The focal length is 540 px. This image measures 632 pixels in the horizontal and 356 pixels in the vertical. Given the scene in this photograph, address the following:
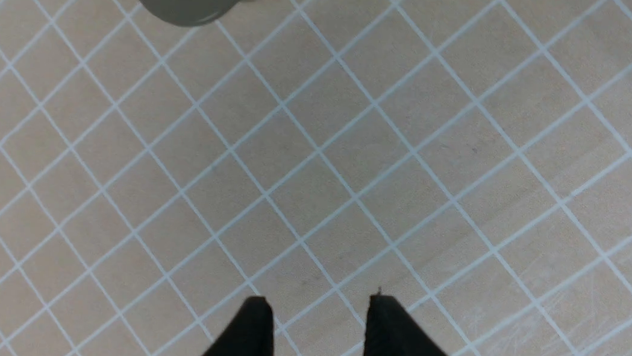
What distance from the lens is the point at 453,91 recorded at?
0.34 m

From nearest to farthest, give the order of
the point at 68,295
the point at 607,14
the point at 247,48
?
1. the point at 607,14
2. the point at 247,48
3. the point at 68,295

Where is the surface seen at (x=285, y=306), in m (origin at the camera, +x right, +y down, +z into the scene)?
(-0.021, 0.088, 0.369)

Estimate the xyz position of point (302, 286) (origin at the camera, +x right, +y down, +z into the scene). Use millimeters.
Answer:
(-9, 74, 366)

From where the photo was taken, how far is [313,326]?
14.38 inches

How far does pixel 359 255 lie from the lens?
357 millimetres

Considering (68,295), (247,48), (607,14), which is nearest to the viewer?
(607,14)

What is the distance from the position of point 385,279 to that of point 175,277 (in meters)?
0.15

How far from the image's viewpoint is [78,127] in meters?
0.40

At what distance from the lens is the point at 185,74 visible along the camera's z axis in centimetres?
38.0

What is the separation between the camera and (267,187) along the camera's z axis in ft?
1.21

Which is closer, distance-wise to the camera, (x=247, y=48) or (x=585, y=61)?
(x=585, y=61)

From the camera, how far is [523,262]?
33.6 cm

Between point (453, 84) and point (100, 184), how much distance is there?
256 mm

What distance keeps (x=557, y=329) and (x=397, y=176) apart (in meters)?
0.14

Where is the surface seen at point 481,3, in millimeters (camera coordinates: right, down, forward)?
(100, -105, 337)

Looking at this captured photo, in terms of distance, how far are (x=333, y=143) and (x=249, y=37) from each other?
0.09 m

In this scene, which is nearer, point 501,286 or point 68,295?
point 501,286

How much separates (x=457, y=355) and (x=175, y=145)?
237mm

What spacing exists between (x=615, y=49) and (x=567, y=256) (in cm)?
12.4

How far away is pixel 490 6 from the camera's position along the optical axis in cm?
33.6

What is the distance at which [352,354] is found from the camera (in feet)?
1.18
